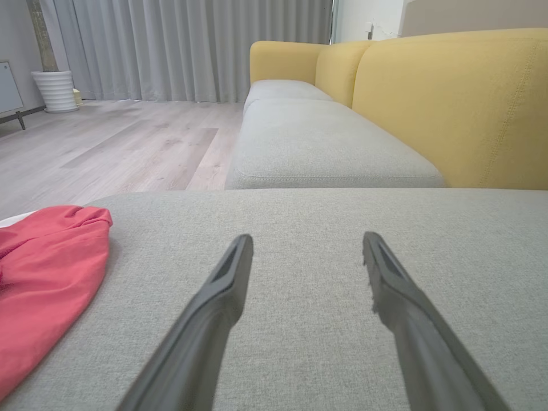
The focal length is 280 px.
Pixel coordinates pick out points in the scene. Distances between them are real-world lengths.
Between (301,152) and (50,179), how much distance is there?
1408mm

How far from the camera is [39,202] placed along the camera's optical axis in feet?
4.111

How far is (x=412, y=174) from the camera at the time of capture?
2.183ft

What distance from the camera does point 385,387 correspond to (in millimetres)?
188

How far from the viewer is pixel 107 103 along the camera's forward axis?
3.425 metres

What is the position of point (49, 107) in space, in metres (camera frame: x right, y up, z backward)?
(-2.215, 0.969, -2.961)

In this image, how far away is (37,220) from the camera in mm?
357

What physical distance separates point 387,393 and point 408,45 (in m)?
1.199

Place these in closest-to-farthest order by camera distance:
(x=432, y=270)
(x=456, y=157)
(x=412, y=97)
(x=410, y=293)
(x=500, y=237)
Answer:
(x=410, y=293)
(x=432, y=270)
(x=500, y=237)
(x=456, y=157)
(x=412, y=97)

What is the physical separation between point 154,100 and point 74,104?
90.1 cm

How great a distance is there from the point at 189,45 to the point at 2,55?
173.0cm

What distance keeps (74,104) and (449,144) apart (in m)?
3.525

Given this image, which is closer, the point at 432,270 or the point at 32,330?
the point at 32,330

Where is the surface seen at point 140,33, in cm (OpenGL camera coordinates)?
(-153.4, 198.7, -340.7)

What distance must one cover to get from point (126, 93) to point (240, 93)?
1405 millimetres

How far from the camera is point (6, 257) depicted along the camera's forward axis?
0.935ft

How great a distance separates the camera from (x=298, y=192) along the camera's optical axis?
0.490m

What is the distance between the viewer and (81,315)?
25.5cm

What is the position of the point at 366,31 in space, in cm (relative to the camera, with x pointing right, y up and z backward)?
(74.3, 140.2, -219.0)

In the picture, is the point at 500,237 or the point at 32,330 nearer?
the point at 32,330

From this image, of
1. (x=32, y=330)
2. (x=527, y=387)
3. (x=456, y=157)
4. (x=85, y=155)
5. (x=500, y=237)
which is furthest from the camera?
(x=85, y=155)

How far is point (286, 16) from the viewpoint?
335.6 cm
